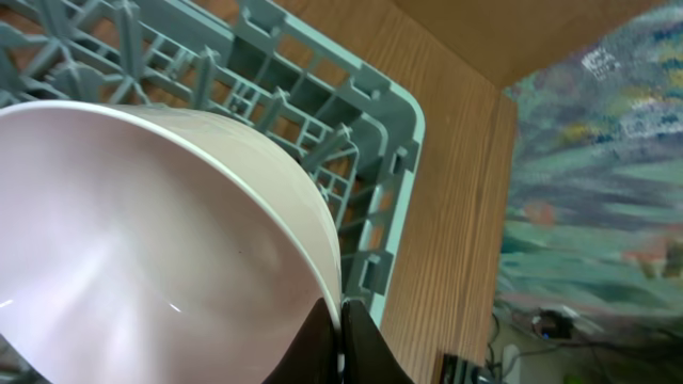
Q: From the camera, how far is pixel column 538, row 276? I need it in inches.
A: around 42 in
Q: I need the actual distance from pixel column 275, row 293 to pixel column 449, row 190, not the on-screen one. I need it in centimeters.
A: around 33 cm
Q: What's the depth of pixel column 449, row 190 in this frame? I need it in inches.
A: around 17 in
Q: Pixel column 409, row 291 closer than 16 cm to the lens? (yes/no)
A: no
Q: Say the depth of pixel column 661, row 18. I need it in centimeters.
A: around 39 cm
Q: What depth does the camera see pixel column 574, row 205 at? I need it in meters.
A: around 0.72 m
